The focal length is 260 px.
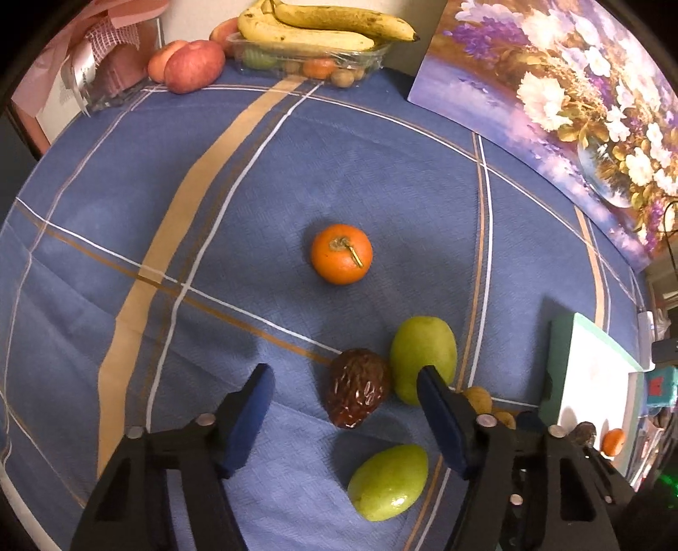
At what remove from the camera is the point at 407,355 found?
0.129 m

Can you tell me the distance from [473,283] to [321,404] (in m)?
0.136

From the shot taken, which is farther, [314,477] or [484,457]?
[314,477]

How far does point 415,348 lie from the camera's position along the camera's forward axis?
0.421ft

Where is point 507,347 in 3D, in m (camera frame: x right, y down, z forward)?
(0.128, 0.039, 0.170)

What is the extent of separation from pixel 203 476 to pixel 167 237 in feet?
0.520

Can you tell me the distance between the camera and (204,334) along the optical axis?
139mm

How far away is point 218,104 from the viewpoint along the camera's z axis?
0.630ft

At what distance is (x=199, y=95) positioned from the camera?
0.196 m

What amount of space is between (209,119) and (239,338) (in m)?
0.211

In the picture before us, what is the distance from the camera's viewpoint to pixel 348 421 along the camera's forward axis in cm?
12.4

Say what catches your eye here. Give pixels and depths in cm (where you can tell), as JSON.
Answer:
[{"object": "large green fruit", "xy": [423, 353], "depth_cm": 12.7}, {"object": "orange tangerine", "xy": [341, 253], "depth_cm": 14.0}, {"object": "flower painting", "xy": [551, 93]}, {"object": "dark wrinkled fruit", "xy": [358, 387], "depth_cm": 12.1}]

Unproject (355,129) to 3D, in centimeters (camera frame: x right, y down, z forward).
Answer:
(1.1, -15.4, 20.2)

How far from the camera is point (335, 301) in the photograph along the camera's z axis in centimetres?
15.8

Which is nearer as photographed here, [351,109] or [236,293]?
[236,293]

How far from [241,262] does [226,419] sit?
0.104 meters

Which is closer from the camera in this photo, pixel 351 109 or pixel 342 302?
pixel 342 302

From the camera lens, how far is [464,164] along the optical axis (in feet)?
0.701
